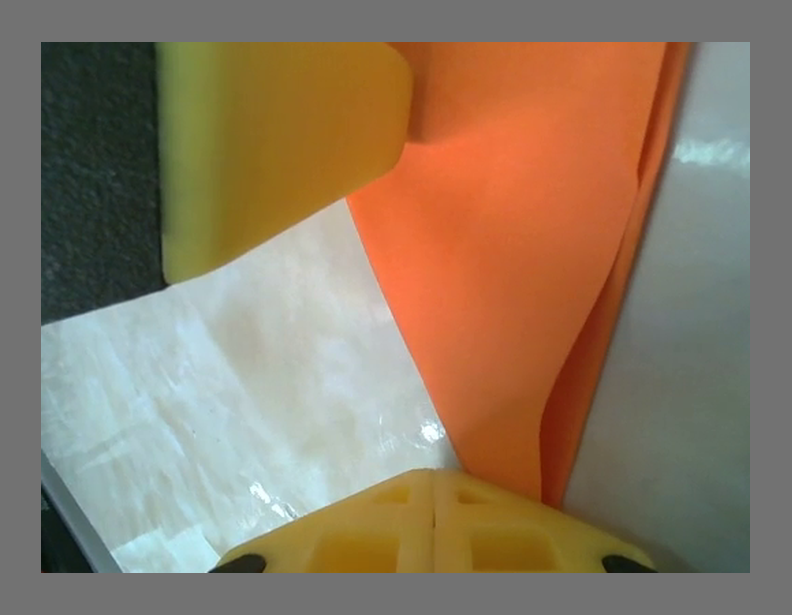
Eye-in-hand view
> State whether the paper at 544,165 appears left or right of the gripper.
right
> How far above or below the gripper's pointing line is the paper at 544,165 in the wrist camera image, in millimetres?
up: 58 millimeters
